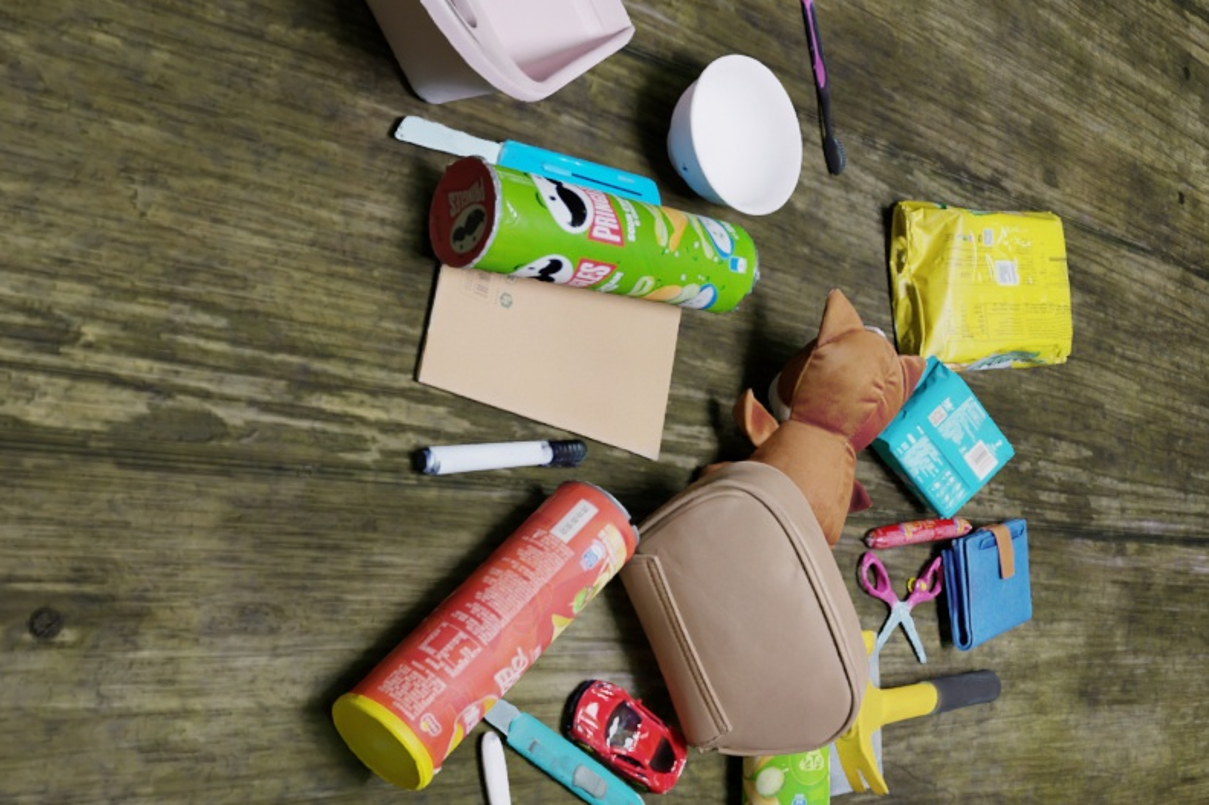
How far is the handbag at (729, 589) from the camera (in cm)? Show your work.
Edge pixels: (706, 472), (818, 748)
Actual span: about 21.1 cm
Apparent span = sqrt((818 - 706)^2 + (748 - 472)^2) = 298 px
Focal length: about 1400 px
Depth = focal length * actual span / apparent span = 1400 * 21.1 / 298 = 99.1 cm
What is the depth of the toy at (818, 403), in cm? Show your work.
Edge pixels: (923, 358), (806, 500)
Actual span: about 14.3 cm
Apparent span = sqrt((923 - 806)^2 + (500 - 358)^2) = 184 px
Depth = focal length * actual span / apparent span = 1400 * 14.3 / 184 = 108.8 cm
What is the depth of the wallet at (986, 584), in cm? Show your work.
Edge pixels: (980, 527), (980, 645)
Actual span: about 11.1 cm
Apparent span = 645 - 527 = 118 px
Depth = focal length * actual span / apparent span = 1400 * 11.1 / 118 = 131.7 cm
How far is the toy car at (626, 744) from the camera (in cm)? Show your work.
Edge pixels: (571, 695), (680, 776)
Actual span: about 9.5 cm
Apparent span = sqrt((680 - 571)^2 + (776 - 695)^2) = 136 px
Depth = focal length * actual span / apparent span = 1400 * 9.5 / 136 = 97.8 cm
